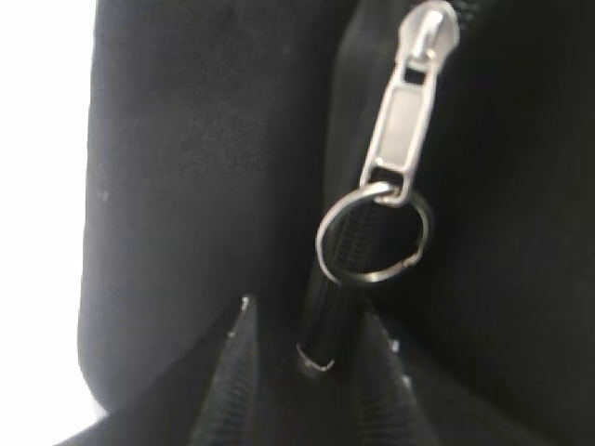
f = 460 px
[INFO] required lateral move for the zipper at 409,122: Right.
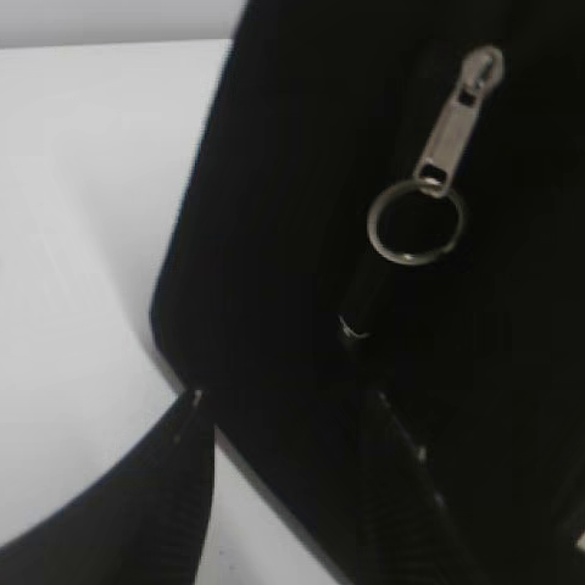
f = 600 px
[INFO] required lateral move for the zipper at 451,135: Right.
